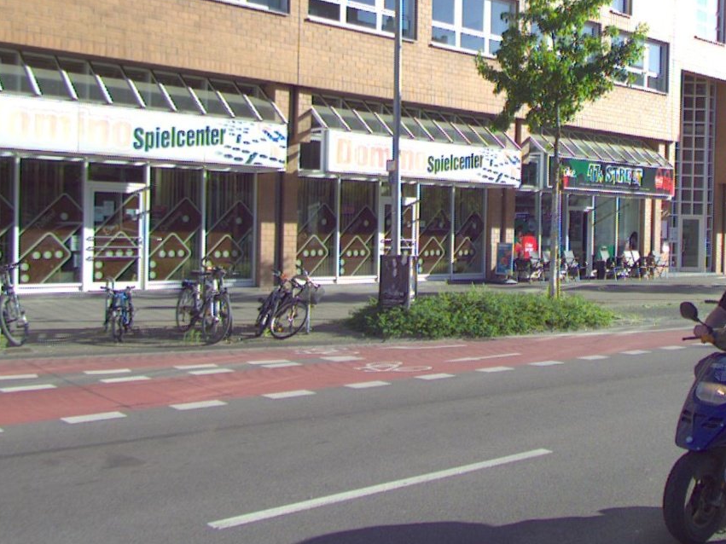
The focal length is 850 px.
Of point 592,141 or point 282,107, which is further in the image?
point 592,141

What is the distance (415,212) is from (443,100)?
10.0 feet

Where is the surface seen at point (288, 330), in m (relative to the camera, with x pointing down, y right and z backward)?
(0.88, -1.16, -13.56)

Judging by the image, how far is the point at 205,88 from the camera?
70.0 ft

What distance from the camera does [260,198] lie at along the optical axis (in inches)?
791

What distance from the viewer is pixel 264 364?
1037 cm

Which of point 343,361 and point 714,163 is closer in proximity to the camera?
point 343,361

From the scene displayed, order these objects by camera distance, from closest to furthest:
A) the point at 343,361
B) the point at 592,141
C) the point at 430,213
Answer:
the point at 343,361 < the point at 430,213 < the point at 592,141

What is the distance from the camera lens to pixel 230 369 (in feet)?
32.7

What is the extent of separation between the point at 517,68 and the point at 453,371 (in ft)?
29.8

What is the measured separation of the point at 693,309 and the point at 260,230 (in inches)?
628

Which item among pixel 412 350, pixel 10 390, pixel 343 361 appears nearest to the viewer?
pixel 10 390

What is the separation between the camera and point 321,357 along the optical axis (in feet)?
36.7

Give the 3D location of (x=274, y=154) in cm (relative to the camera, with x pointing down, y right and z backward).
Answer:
(-250, -194, -1879)

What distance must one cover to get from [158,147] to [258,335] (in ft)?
19.4

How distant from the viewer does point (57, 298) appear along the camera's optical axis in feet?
55.8

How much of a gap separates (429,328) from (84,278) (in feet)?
26.0

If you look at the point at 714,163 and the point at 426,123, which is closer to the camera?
the point at 426,123

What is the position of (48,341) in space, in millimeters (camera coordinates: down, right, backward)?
(921, -4354, -12084)

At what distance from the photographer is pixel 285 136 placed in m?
18.9

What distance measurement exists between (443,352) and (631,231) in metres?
20.2

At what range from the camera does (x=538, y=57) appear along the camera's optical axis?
48.5ft

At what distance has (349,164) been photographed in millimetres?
20053
